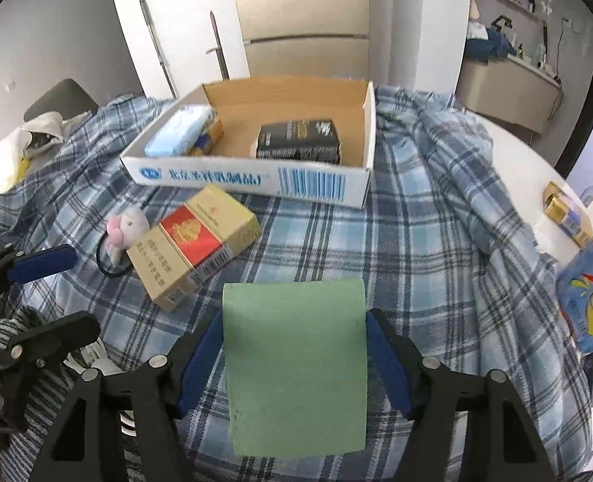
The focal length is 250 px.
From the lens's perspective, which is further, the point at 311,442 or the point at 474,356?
the point at 474,356

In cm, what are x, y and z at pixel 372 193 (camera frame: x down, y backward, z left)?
(-4.0, -20.5, -6.4)

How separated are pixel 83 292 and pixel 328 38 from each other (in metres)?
1.12

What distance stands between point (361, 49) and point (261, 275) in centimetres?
108.3

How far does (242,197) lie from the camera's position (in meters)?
0.21

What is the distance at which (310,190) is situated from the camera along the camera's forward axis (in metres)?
0.19

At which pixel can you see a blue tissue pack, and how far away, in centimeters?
(178,134), 20.1 centimeters

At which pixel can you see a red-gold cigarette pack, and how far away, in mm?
(194, 242), 157 mm

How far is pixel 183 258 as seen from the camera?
151mm

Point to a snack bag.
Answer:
[592,292]

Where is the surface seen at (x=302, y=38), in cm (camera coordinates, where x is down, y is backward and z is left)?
(-82.9, -79.0, -3.0)

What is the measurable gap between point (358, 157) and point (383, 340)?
185 millimetres

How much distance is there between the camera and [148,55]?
1.14 meters

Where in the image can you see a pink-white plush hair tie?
(122, 228)

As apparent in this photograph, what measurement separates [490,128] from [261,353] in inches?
17.26

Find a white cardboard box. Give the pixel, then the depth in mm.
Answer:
(251, 176), 191 mm

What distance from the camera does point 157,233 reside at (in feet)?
0.54

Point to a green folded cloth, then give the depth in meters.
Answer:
(294,361), 0.107 meters

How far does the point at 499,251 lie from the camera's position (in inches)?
5.00

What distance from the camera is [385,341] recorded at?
8.7 centimetres

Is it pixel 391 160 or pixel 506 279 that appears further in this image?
pixel 391 160

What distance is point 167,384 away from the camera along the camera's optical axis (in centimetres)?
6.2

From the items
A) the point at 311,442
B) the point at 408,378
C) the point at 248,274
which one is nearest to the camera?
the point at 408,378
